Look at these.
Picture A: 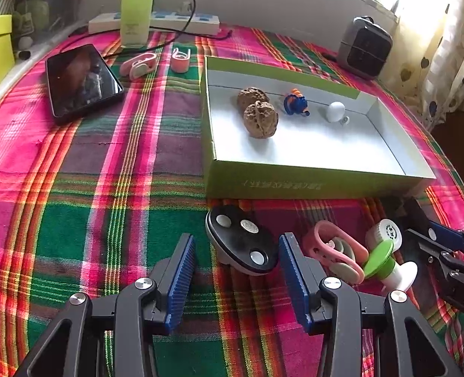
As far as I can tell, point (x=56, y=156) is 14.0 cm from the camera.
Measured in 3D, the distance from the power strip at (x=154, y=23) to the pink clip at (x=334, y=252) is 43.0 cm.
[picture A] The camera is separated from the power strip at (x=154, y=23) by 31.6 cm.
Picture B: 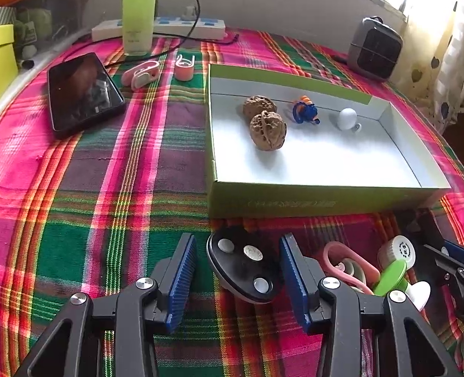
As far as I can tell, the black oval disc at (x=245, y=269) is 10.4 cm from the camera.
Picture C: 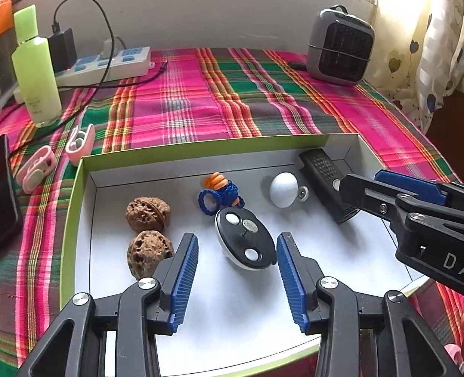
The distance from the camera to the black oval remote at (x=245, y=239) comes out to 13.5 cm.
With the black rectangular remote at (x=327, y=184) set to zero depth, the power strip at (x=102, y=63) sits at 10.9 cm.
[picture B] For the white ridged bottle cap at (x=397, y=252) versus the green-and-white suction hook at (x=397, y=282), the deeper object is the white ridged bottle cap.
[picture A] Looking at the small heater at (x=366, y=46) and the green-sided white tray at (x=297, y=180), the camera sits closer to the green-sided white tray.
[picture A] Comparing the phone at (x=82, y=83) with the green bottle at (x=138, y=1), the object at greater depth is the green bottle.
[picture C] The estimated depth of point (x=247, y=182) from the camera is 18.6 cm.
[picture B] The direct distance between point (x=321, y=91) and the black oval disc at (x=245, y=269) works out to 21.4 cm.
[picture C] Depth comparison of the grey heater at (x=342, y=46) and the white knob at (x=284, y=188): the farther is the grey heater.
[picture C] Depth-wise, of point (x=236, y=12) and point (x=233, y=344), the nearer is point (x=233, y=344).
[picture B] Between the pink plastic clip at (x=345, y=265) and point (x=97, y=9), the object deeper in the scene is point (x=97, y=9).
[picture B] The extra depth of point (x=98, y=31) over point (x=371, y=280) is 17.9 cm.
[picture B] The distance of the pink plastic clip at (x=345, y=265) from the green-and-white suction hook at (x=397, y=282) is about 3.6 cm.
